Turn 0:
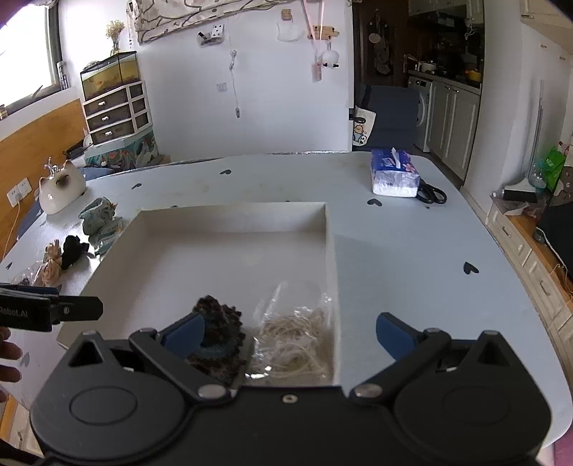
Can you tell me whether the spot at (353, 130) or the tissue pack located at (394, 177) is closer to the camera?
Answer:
That's the tissue pack located at (394, 177).
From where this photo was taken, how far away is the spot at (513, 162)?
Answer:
Its depth is about 122.2 centimetres.
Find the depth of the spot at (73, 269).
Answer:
About 37.5 centimetres from the camera.
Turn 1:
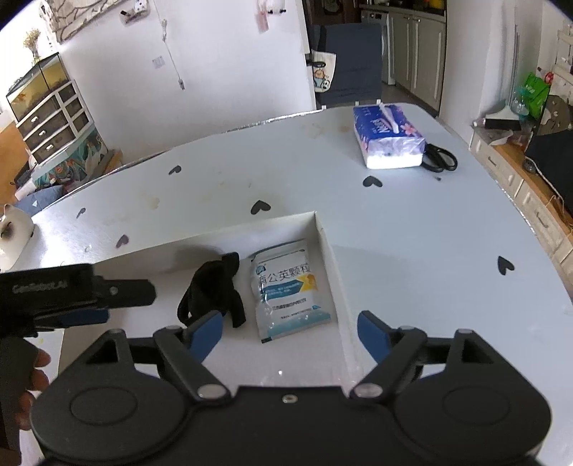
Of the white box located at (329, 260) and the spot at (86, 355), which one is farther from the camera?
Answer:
the white box located at (329, 260)
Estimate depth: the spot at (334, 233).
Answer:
30.7 centimetres, roughly.
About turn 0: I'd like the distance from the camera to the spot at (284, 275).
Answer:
34.1 centimetres from the camera.
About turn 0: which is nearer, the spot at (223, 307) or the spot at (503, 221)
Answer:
Going with the spot at (223, 307).
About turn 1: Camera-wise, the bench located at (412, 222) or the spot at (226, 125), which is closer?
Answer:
The bench located at (412, 222) is closer to the camera.
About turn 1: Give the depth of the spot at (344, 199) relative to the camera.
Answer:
Somewhere near 33.8 centimetres.
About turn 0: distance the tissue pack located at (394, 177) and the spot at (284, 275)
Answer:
27.8 centimetres
